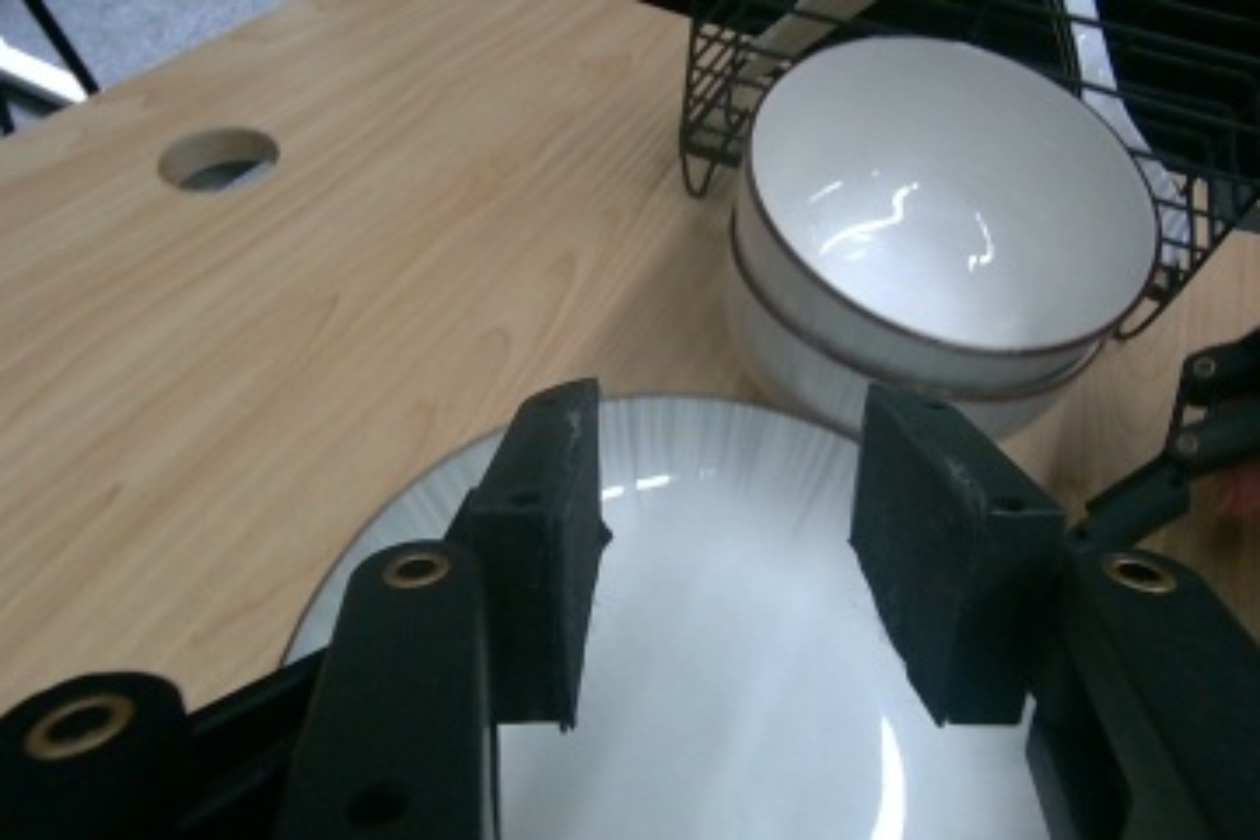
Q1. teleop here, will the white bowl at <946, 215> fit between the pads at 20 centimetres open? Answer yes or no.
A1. yes

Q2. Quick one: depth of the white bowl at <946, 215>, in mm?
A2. 233

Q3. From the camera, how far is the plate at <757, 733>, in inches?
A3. 7.5

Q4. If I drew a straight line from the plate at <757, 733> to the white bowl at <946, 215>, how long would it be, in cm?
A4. 16.1

